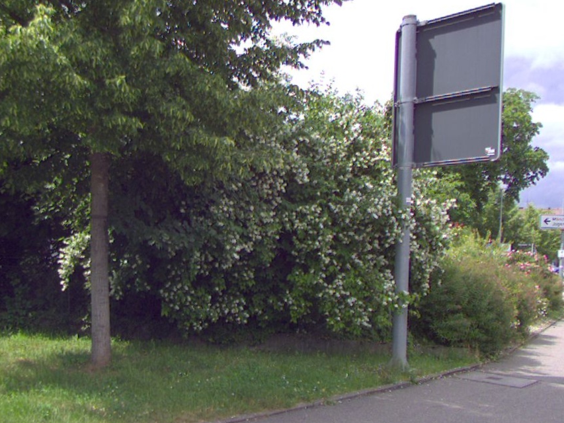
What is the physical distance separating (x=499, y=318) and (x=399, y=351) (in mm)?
2696

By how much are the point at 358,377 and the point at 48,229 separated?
6.27 meters

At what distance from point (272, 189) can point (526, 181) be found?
189 ft

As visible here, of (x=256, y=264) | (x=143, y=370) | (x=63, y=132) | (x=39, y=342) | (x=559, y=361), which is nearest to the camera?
(x=143, y=370)

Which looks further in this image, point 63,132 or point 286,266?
point 286,266

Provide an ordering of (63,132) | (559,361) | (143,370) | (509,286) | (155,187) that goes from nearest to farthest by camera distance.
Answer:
(143,370), (63,132), (155,187), (559,361), (509,286)

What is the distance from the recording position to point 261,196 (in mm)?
9695

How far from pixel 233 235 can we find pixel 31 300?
4786mm

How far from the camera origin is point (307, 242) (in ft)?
32.3

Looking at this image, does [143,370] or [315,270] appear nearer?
[143,370]

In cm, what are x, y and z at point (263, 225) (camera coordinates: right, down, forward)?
(-27, 18, 926)

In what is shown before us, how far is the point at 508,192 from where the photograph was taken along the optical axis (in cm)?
7209

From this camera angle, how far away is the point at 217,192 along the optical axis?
8.79m

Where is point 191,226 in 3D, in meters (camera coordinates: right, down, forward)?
(-1.12, 0.17, 8.16)

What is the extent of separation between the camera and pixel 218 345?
10.7 m

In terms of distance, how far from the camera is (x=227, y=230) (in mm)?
8804

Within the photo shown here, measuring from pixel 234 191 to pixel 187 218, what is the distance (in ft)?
3.37

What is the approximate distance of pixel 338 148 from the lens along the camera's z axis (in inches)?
407

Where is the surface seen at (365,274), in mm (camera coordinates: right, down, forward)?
(1113, 855, 9517)

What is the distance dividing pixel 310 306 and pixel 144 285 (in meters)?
2.83

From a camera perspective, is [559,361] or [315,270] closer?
[315,270]

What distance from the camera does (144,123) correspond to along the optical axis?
643 centimetres

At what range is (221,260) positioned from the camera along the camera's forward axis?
29.8ft
